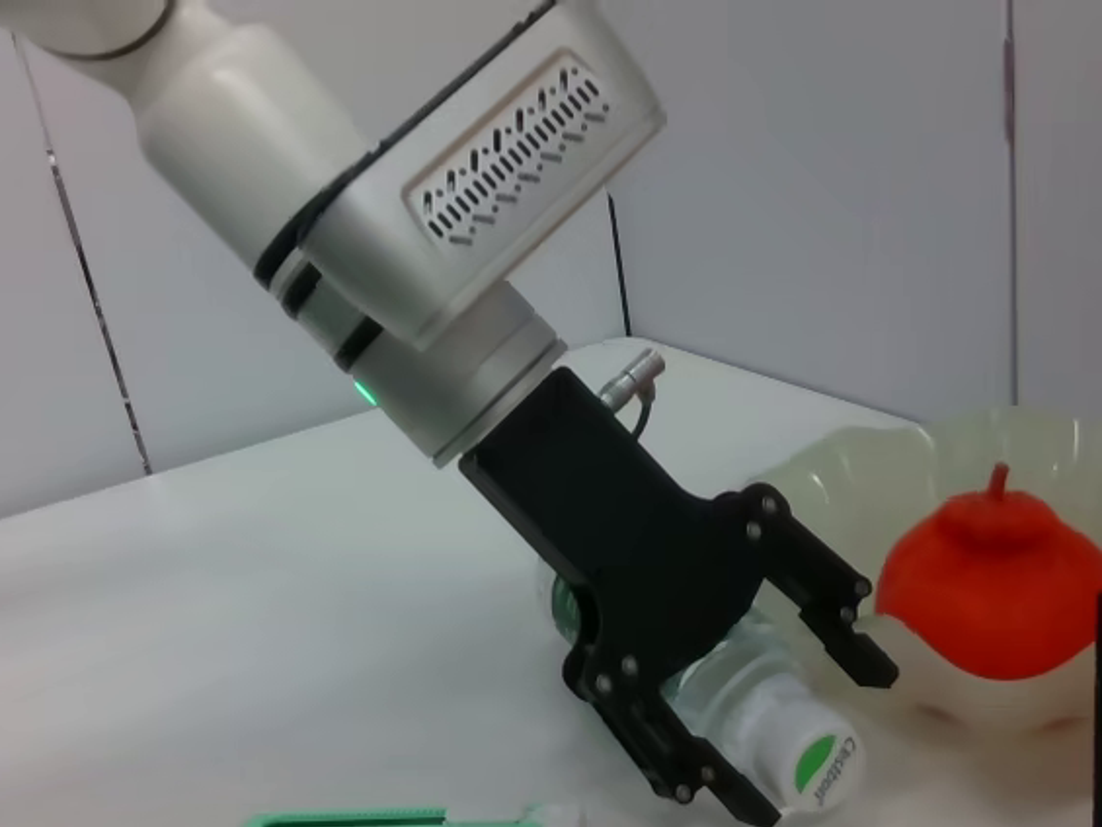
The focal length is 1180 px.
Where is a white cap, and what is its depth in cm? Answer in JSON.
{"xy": [810, 755], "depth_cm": 37.0}
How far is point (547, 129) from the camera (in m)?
0.312
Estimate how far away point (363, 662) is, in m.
0.552
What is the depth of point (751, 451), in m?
0.712
